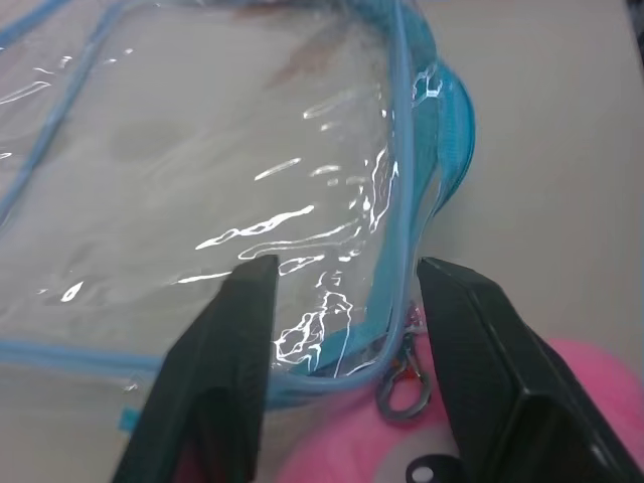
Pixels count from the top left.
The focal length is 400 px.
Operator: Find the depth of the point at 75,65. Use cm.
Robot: 22.5cm
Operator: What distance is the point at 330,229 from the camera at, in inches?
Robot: 5.6in
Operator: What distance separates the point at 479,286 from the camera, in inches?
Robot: 3.0in
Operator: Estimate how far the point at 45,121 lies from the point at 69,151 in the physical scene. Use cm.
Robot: 3.1cm
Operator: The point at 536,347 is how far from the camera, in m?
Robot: 0.065m
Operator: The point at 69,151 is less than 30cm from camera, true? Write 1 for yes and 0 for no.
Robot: 1
